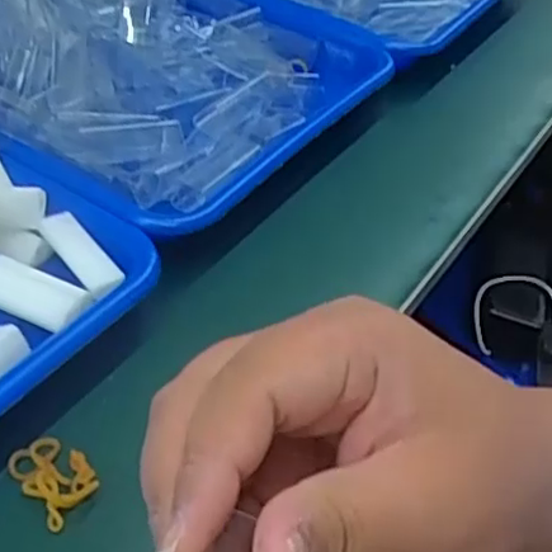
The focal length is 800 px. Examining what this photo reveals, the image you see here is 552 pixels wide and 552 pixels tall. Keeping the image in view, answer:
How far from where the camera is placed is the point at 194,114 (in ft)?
1.449

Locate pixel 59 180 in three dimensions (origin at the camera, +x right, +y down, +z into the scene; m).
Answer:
(-0.103, -0.045, 0.371)

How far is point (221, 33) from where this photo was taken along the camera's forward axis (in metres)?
0.508

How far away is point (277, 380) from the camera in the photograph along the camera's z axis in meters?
0.203

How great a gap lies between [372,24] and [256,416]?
427 mm

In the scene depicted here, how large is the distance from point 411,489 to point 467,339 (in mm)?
530

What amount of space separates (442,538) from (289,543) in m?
0.051

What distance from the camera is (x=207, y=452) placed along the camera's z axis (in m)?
0.194

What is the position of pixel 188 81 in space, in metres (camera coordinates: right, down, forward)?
(-0.051, -0.112, 0.463)

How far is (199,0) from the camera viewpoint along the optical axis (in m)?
0.545

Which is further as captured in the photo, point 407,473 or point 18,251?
point 18,251

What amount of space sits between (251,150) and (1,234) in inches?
5.40

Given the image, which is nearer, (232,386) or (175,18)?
(232,386)

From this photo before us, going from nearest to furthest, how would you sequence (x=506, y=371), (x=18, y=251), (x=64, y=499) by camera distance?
(x=64, y=499)
(x=18, y=251)
(x=506, y=371)

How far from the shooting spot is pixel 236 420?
197 millimetres

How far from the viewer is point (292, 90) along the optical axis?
485 millimetres

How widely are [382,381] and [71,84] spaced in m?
0.274

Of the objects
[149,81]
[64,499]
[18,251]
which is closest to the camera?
[64,499]

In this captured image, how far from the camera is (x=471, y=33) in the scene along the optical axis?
0.597 m

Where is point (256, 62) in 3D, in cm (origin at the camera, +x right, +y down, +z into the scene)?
(-1.2, -12.9, 49.0)

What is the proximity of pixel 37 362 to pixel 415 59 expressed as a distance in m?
0.355

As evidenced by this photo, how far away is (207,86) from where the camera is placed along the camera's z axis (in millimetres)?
463
